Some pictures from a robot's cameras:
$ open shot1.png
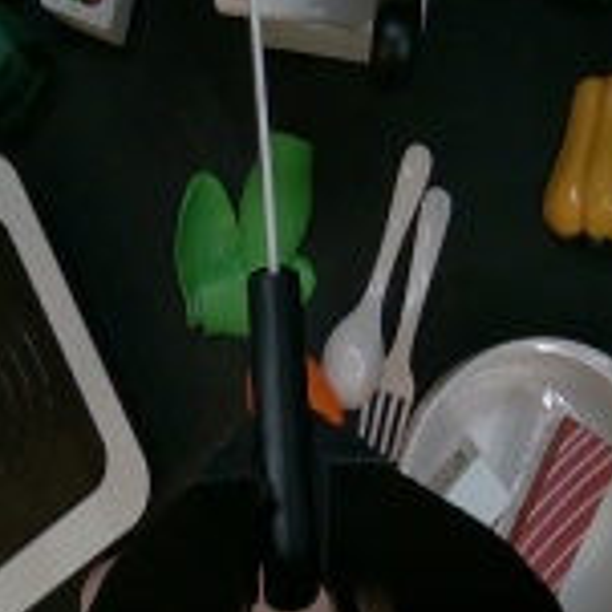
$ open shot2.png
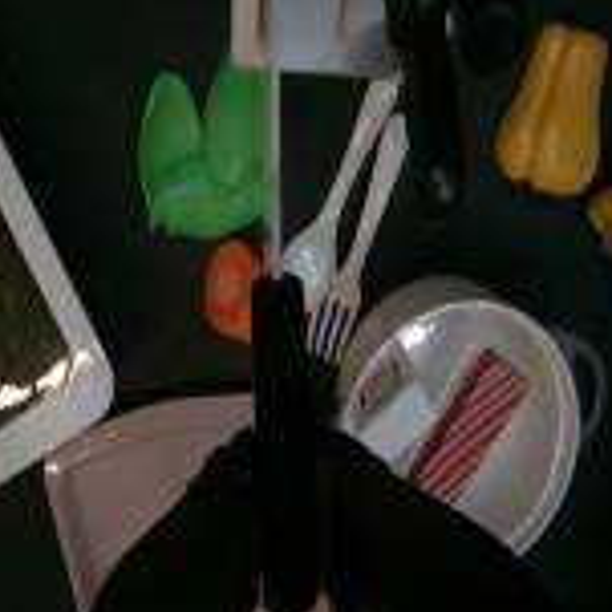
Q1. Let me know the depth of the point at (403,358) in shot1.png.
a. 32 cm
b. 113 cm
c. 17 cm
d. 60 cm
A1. a

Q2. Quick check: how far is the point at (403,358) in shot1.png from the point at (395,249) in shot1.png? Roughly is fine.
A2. 4 cm

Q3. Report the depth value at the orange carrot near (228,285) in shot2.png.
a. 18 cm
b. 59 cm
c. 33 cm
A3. c

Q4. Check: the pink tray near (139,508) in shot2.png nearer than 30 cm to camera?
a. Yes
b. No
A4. b

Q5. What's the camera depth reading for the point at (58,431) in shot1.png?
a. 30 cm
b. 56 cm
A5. a

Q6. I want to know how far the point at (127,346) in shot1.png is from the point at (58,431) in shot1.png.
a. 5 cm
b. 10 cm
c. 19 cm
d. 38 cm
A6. a

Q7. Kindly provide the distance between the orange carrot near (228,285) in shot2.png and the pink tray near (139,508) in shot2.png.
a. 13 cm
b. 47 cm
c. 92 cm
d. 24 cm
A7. a

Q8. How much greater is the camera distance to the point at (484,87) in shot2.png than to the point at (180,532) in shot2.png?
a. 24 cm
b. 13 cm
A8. a

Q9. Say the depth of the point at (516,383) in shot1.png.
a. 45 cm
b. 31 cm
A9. b

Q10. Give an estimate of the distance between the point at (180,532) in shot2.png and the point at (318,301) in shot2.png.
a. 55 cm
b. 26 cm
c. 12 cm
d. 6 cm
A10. b

